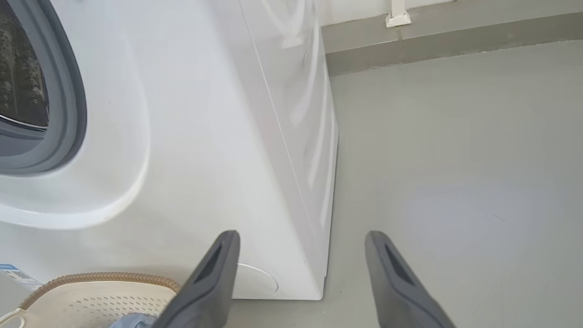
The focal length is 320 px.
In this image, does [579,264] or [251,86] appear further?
[579,264]

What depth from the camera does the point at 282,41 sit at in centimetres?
33.1

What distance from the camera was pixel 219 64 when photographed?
21.4cm

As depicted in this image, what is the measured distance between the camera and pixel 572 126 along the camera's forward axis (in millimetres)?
577

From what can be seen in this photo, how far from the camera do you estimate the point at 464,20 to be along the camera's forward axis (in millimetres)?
851

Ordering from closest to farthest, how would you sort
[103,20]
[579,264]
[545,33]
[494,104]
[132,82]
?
1. [103,20]
2. [132,82]
3. [579,264]
4. [494,104]
5. [545,33]

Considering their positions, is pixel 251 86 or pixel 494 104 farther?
pixel 494 104

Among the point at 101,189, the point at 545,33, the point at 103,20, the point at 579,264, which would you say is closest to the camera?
the point at 103,20

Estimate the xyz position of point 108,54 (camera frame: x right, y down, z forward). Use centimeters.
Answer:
(-13.5, -8.1, 24.1)

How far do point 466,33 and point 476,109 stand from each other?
26.6 cm

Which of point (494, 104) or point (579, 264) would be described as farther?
point (494, 104)

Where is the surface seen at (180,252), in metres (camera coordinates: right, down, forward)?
(-0.140, 0.112, 0.396)

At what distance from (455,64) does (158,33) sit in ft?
2.66

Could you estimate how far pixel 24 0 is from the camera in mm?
220

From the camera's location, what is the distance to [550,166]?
0.53m

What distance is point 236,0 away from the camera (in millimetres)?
232

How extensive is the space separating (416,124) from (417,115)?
34mm

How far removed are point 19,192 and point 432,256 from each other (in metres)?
0.56

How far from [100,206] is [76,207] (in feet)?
0.13

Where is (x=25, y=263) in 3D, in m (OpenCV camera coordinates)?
(-0.427, 0.160, 0.491)

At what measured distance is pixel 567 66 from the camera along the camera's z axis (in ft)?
2.31

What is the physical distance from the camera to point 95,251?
427 millimetres

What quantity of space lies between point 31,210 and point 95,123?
0.22m
